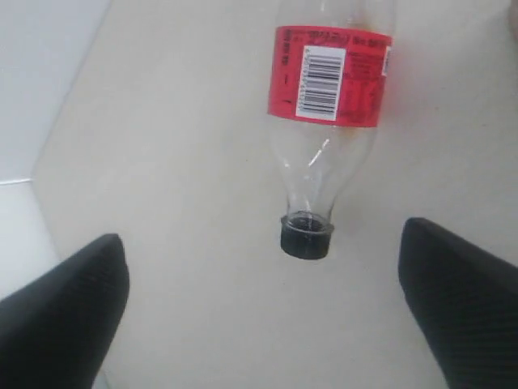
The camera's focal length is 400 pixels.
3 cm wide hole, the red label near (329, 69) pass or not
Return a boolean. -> False
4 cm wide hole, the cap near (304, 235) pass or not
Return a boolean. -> True
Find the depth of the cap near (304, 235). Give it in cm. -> 23.1 cm.
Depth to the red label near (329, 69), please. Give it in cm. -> 19.5 cm.
